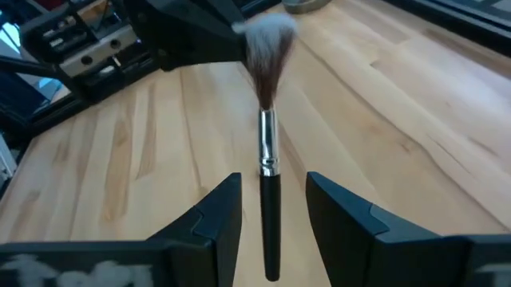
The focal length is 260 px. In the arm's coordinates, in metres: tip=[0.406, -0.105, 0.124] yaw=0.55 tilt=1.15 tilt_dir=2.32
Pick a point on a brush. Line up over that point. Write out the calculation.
Brush: pixel (268, 33)
Spot straight below the gripper: (336, 272)
Error right in the picture ~ 0.012 m (measured parallel to the ground, though from here the point appears left of the landing spot)
Error up in the picture ~ 0.052 m
Picture right, in the arm's axes = (cos(yaw), sin(yaw)) = (cos(0.55), sin(0.55)) = (0.853, 0.523)
Picture up, in the arm's axes = (-sin(yaw), cos(yaw)) = (-0.523, 0.853)
Move = error right * picture right + error up * picture up = 0.012 * (0.853, 0.523) + 0.052 * (-0.523, 0.853) = (-0.017, 0.051) m
Target = tip + move = (0.406, -0.105) + (-0.017, 0.051) = (0.389, -0.054) m
Distance to move = sqrt((-0.017)**2 + 0.051**2) = 0.054 m
Already lined up (within 0.02 m)? 0.054 >= 0.02, so no
